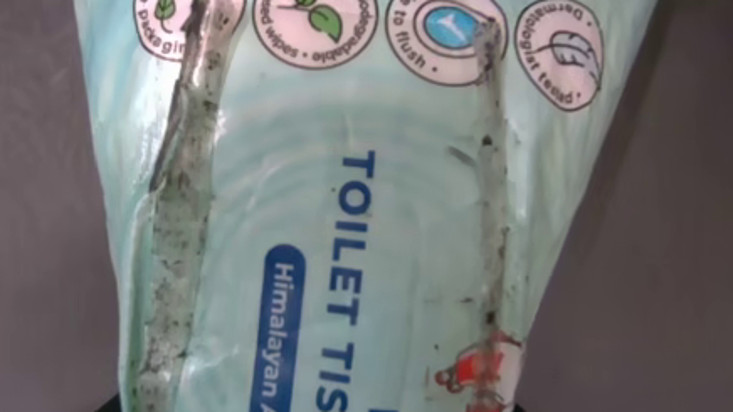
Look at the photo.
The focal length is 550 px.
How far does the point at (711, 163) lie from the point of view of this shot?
The camera is 9.7 cm from the point at (711, 163).
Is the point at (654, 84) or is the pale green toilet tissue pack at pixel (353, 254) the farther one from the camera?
That would be the point at (654, 84).
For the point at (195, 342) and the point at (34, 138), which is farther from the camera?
The point at (34, 138) sits farther back.
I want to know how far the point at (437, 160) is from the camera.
It's 6.5 cm away.
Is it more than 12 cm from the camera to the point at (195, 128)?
No
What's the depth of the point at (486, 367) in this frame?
6.7 cm, roughly.
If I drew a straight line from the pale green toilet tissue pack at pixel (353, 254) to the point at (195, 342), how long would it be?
Looks like 2.1 cm.
